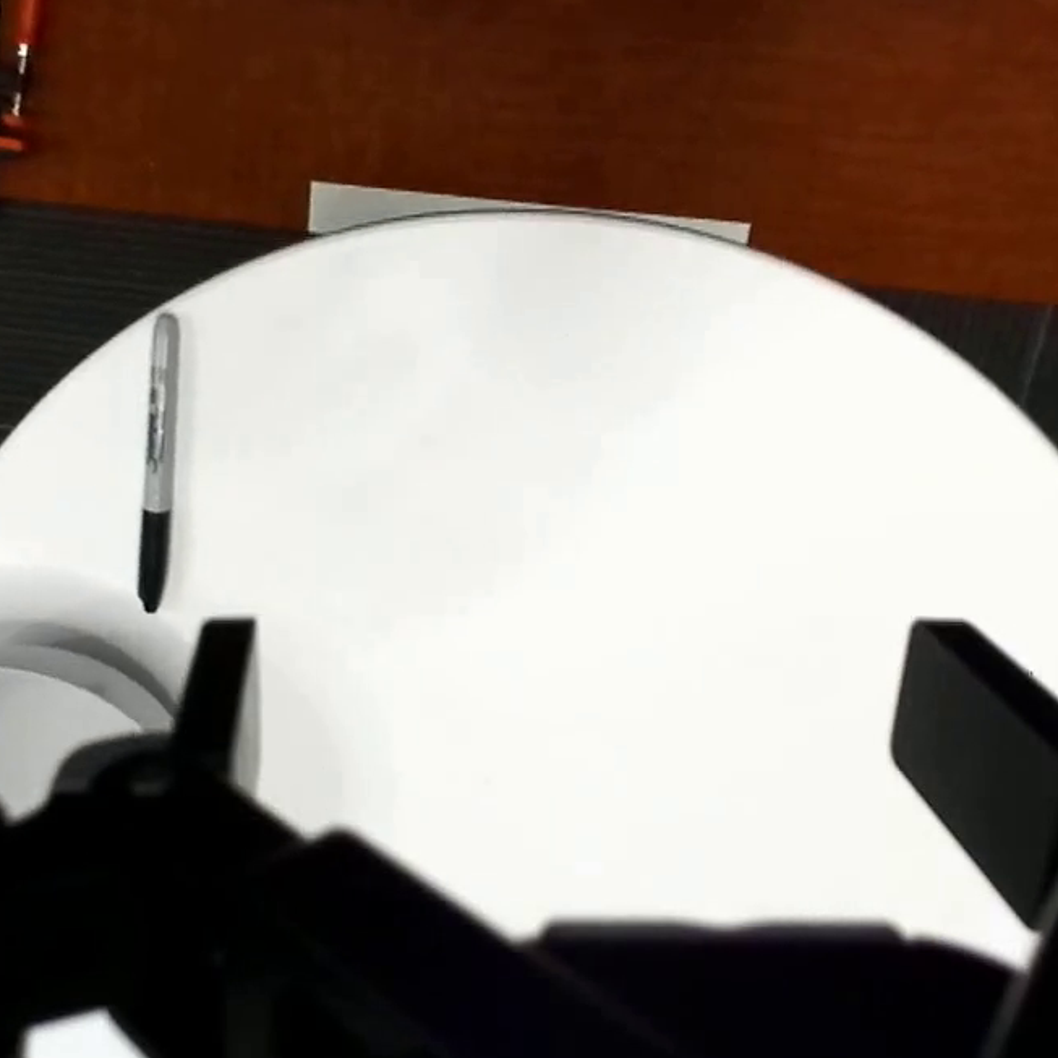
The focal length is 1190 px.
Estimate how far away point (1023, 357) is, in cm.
122.8
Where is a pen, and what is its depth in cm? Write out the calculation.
Location: (157, 494)
Edges: (151, 611), (167, 314)
Size in the image = sqrt((167 - 151)^2 + (611 - 314)^2) = 297 px
True size ≈ 13.8 cm
Depth = focal length * true size / size in the image = 1190 * 13.8 / 297 = 55.3 cm
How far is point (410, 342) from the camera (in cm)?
50.5
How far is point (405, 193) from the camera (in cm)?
119.5
